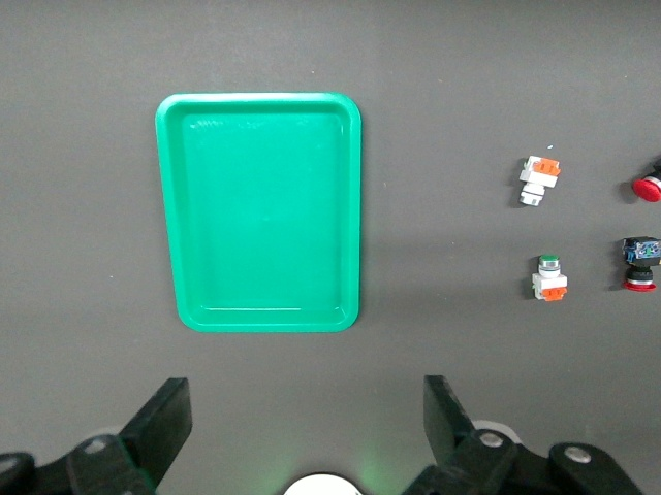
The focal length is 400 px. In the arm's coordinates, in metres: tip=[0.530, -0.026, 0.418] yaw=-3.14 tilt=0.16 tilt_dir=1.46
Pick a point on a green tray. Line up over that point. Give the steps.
Green tray: at (260, 167)
Where the gripper would land: (331, 224)
Offset right in the picture ≈ -0.096 m
Offset up in the picture ≈ 0.082 m
Picture right, in the arm's axes = (cos(yaw), sin(yaw)) = (cos(-3.14), sin(-3.14)) = (-1.000, -0.002)
Picture up, in the arm's axes = (-sin(yaw), cos(yaw)) = (0.002, -1.000)
Move = offset right * picture right + offset up * picture up = -0.096 * (-1.000, -0.002) + 0.082 * (0.002, -1.000) = (0.096, -0.082) m
Goal = tip + move = (0.530, -0.026) + (0.096, -0.082) = (0.626, -0.108) m
Length of the move = sqrt(0.096^2 + (-0.082)^2) = 0.126 m
Lined up to begin with (within 0.02 m)? 0.126 >= 0.02, so no
